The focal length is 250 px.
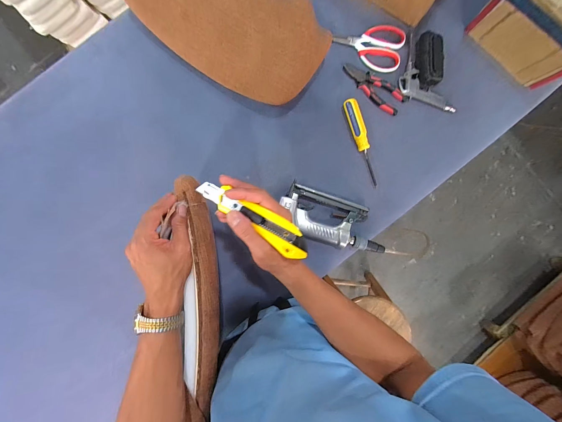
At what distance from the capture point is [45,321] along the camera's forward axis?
0.59 metres

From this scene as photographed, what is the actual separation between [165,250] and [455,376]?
347 mm

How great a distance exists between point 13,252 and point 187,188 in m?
0.55

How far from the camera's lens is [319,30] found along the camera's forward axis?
0.50 metres

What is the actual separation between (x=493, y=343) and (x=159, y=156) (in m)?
1.60

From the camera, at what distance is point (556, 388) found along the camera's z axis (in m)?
0.95

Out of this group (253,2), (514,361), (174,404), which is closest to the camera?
(174,404)

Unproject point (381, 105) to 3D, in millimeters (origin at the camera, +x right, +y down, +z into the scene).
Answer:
(226, -238, 562)

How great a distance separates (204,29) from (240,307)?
23.54 inches

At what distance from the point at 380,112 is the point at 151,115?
0.53 m

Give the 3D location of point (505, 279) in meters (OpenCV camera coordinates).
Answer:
(1.134, 0.345, 1.261)

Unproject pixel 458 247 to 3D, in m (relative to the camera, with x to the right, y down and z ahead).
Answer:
(0.931, 0.191, 1.307)

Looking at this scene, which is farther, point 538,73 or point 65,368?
point 65,368

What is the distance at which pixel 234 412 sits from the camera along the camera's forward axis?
270 millimetres

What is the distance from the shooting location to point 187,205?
0.37m

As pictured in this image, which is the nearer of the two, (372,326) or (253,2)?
(372,326)

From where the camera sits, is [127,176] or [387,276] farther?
[387,276]

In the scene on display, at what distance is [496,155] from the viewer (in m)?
1.29

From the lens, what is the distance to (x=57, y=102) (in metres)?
0.56

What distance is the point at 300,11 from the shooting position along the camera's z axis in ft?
1.67

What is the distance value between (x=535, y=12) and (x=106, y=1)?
1474 mm

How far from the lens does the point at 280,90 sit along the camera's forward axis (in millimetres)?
509

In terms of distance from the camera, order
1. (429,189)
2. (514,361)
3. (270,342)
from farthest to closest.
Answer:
(514,361) > (429,189) > (270,342)
